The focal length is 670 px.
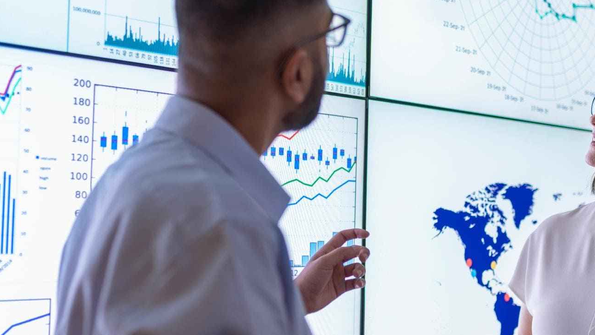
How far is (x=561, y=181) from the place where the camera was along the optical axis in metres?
2.17

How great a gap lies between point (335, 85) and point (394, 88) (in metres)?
0.20

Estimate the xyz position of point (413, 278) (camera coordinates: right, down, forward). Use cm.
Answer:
(32, 30, 180)

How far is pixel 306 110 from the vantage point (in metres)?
0.78

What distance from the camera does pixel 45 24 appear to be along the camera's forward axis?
1.34 m

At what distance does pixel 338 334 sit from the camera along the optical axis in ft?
5.46

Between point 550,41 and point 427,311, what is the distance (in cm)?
100

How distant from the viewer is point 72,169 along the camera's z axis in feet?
4.47

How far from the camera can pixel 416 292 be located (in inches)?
71.3

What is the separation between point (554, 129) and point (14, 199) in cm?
164

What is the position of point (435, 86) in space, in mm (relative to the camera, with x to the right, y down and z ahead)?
(391, -231, 1862)

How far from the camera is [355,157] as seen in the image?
172cm

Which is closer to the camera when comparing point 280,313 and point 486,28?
point 280,313

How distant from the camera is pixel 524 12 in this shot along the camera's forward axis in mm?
2070

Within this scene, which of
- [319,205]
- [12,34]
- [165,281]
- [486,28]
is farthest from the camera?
[486,28]

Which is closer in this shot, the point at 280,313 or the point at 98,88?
the point at 280,313

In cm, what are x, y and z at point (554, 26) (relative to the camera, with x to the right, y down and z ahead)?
(85, -47, 215)

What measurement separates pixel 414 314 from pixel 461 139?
0.53 meters

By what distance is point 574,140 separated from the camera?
222cm

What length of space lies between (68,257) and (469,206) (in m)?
1.42

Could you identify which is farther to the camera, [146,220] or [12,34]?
[12,34]

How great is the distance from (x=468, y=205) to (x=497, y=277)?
258mm

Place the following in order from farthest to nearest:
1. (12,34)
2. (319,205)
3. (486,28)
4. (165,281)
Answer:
(486,28), (319,205), (12,34), (165,281)
